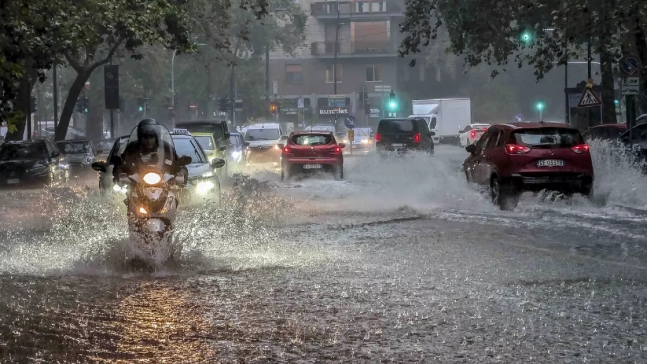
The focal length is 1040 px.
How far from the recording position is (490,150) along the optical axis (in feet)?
64.0

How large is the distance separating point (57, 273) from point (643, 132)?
59.4 ft

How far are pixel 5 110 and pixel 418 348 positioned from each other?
1261 cm

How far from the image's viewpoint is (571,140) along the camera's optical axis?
18.5m

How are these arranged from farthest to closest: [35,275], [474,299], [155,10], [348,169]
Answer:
[348,169], [155,10], [35,275], [474,299]

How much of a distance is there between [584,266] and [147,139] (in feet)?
15.8

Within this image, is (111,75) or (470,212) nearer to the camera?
(470,212)

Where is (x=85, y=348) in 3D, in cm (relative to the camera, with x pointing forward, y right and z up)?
(693, -158, -110)

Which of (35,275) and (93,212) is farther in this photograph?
(93,212)

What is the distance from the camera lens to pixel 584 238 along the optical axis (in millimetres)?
14023

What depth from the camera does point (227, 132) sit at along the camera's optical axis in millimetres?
35406

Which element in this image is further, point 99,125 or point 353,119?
point 99,125

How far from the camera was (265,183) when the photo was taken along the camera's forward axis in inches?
1104

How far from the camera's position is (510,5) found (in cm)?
3011

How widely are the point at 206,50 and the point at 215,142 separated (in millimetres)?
46099

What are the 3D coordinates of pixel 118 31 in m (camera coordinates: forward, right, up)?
(34.41, -6.76, 4.96)

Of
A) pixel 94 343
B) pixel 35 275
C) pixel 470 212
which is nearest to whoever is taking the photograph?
pixel 94 343

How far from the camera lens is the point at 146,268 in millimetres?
10844

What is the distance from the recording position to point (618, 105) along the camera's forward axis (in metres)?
55.9

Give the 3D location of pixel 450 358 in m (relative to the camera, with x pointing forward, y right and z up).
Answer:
(6.65, 0.81, -1.13)

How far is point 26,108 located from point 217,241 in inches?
1094

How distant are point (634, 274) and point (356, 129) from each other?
5659 cm

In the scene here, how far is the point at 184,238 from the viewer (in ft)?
39.0
